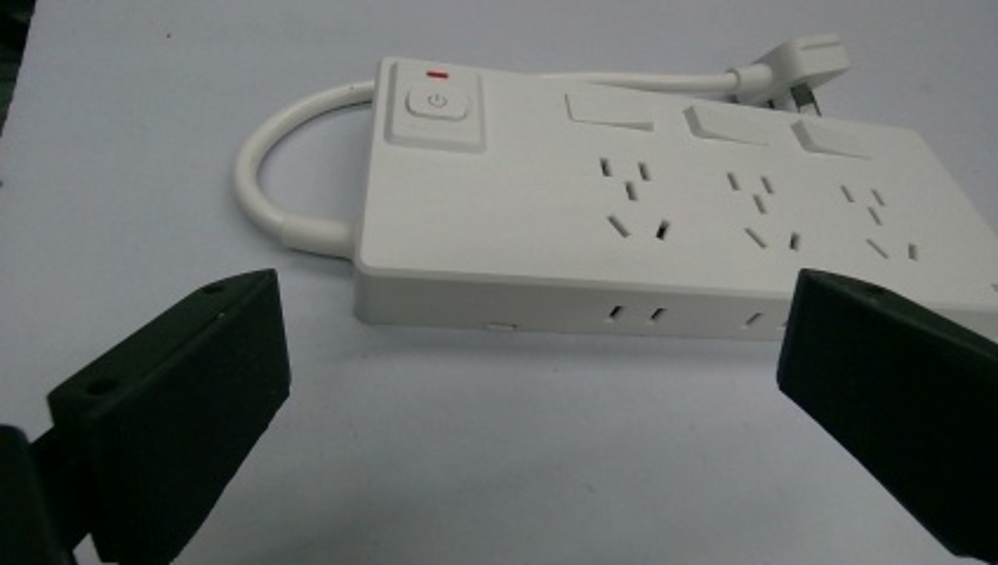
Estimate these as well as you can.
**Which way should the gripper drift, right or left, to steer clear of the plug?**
left

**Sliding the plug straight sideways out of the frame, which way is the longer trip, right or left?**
left

